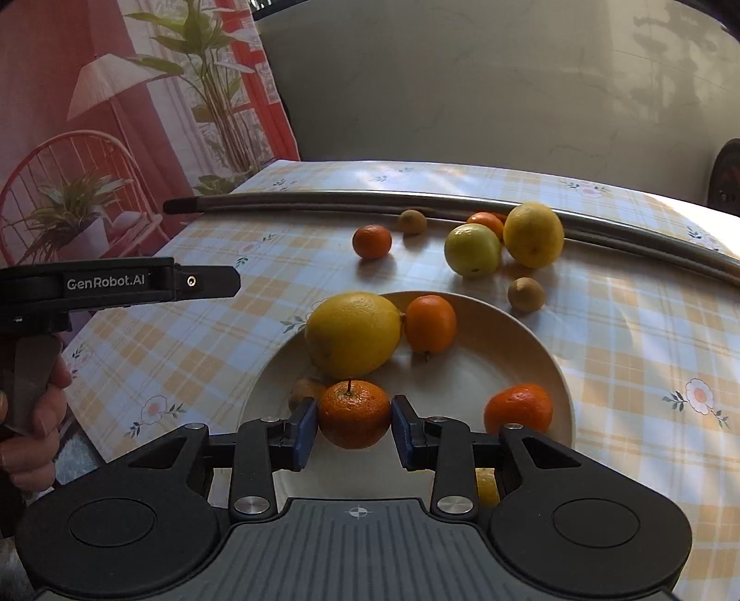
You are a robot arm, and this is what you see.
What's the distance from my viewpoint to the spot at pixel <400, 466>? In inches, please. 7.4 in
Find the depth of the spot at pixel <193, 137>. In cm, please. 76.6 cm
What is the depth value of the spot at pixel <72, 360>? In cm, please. 34.6 cm
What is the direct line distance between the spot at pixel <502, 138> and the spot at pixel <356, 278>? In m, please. 1.268 m
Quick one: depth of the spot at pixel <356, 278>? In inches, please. 12.6 in
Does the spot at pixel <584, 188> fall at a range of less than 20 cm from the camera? No
